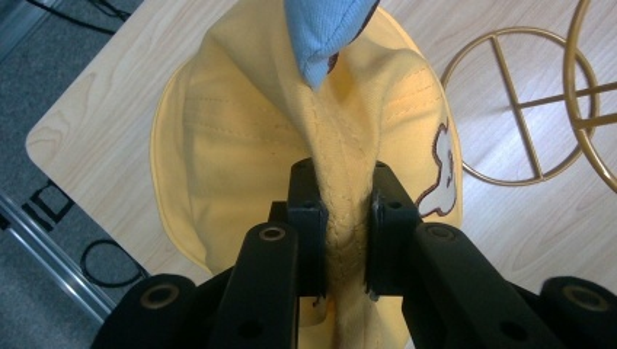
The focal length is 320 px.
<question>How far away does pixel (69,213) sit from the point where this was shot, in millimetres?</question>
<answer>1006</answer>
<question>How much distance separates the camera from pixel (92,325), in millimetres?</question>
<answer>1037</answer>
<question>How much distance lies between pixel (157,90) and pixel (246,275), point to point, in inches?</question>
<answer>13.0</answer>
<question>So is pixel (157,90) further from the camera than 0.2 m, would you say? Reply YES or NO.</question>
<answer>YES.</answer>
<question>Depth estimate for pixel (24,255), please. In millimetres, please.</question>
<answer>1029</answer>
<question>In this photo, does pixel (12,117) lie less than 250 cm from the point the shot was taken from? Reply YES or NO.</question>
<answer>YES.</answer>
